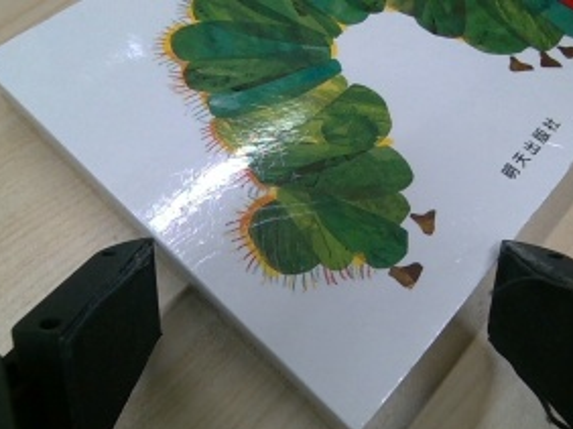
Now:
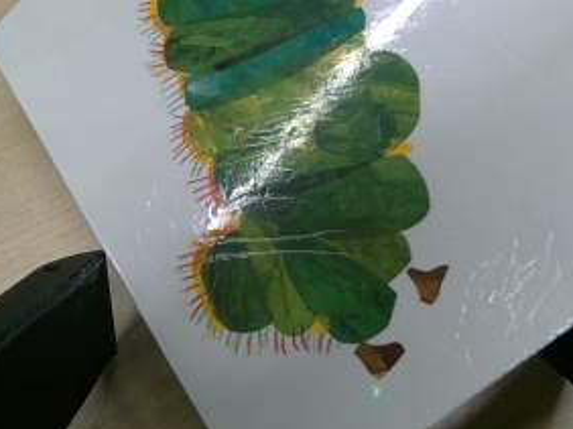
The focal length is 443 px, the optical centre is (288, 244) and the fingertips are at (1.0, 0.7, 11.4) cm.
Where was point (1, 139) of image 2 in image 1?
[12, 139]
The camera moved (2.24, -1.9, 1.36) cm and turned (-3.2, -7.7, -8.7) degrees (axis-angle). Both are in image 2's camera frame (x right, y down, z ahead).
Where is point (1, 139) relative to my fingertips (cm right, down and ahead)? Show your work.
In image 1: (12, 139)
Lens distortion: small
Corrected for the turn = (12, 139) rotated by (3.2, 7.7, 8.7) degrees = (104, 86)
Shift in x = 104 - 1 = 103 px
Pixels from centre = 104 - 288 = -184 px
Depth = (focal length · move right - pixels from centre · move ahead) / shift = (443 · 2.24 - (-184) · 1.36) / 103 = (992.32 - (-250.24)) / 103 = 1242.56 / 103 = 12.1 cm
Right of the camera = (x - centre x) · depth / focal length = (1 - 288) · 12.1 / 443 = -7.8 cm
Down from the camera = (y - centre y) · depth / focal length = (139 - 244) · 12.1 / 443 = -2.9 cm
Offset = (right, down, depth) - fingertips = (-7.8, -2.9, 12.1) - (1.0, 0.7, 11.4) = (-8.8, -3.6, 0.7) cm
Between the fingers? no
